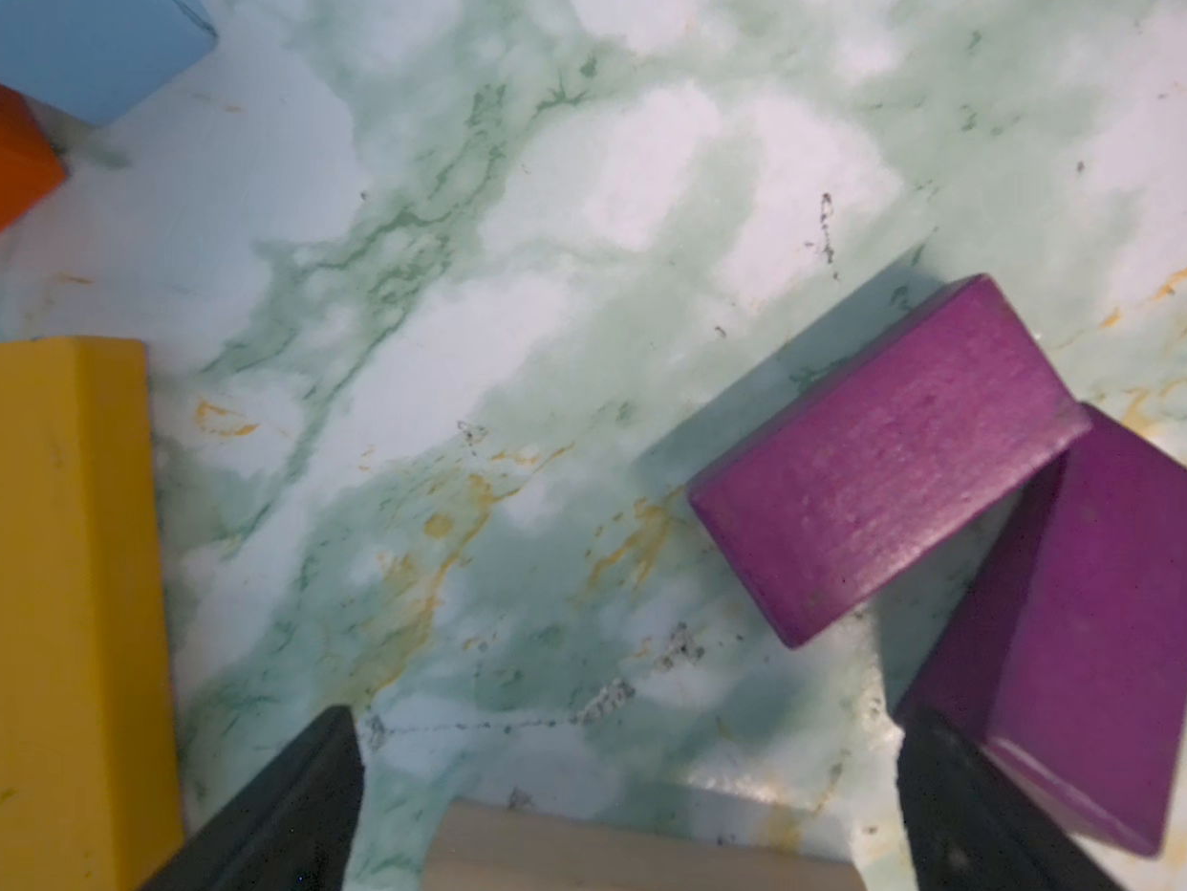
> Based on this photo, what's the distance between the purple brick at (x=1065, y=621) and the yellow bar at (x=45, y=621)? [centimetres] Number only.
16.5
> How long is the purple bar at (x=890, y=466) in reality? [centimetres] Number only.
5.8
